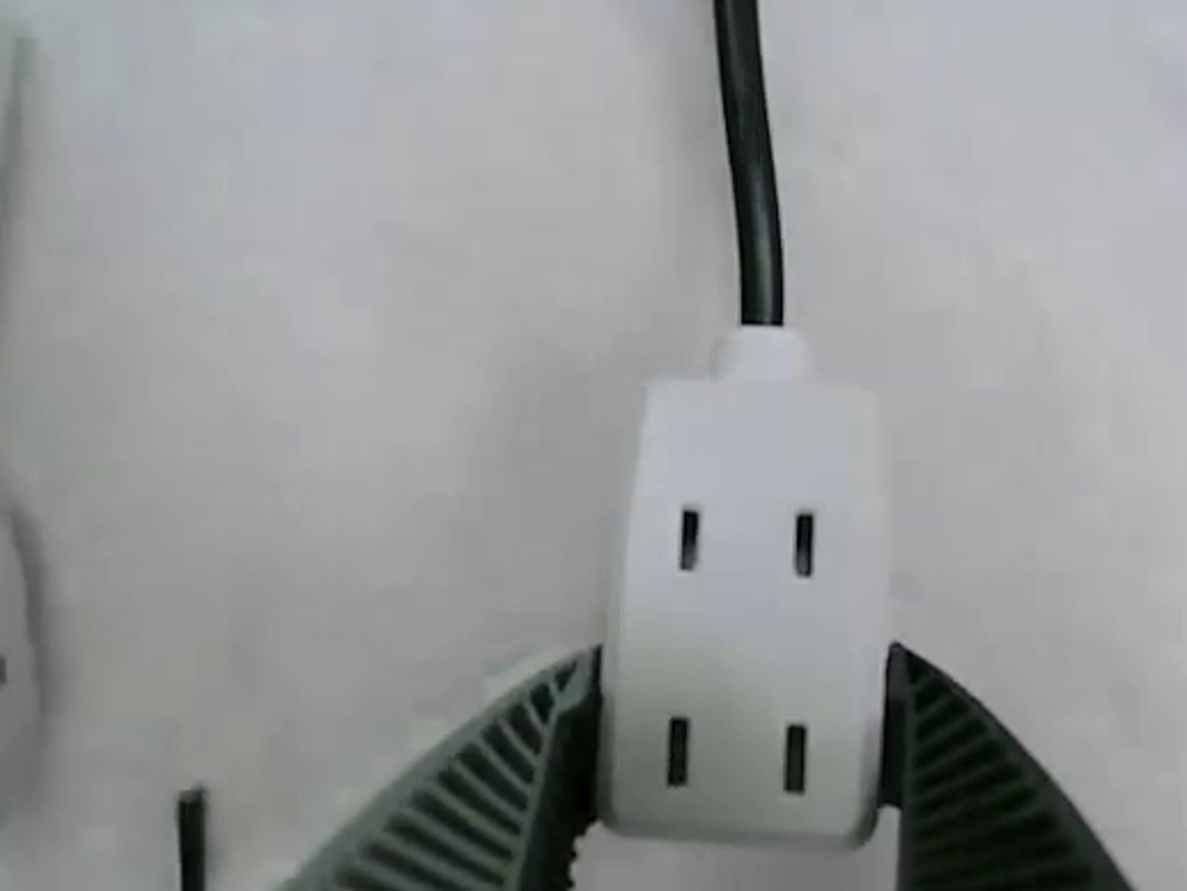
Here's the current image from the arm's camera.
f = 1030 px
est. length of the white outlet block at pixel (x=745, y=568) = 6 cm
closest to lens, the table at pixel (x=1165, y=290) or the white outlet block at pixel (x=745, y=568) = The white outlet block
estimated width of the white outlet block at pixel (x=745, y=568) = 3 cm
